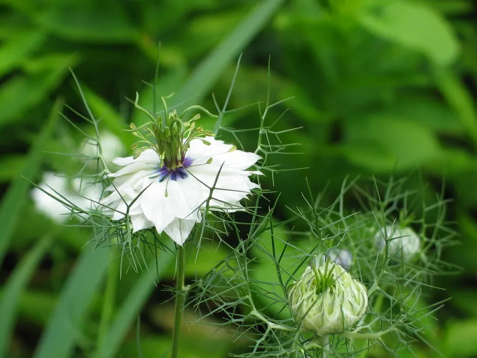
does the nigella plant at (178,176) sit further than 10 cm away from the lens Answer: yes
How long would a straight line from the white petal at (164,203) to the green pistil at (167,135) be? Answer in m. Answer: ~0.023 m
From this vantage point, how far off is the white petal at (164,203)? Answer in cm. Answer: ~21.7 cm
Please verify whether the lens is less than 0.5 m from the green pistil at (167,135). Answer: yes
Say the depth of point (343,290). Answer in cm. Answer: ~22.2 cm
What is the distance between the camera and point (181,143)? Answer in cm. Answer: ~23.3 cm
